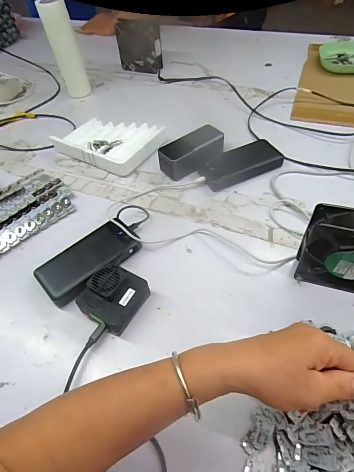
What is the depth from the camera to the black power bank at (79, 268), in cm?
48.4
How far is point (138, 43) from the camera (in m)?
0.867
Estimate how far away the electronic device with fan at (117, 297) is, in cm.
42.6
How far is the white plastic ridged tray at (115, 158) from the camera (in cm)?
67.8
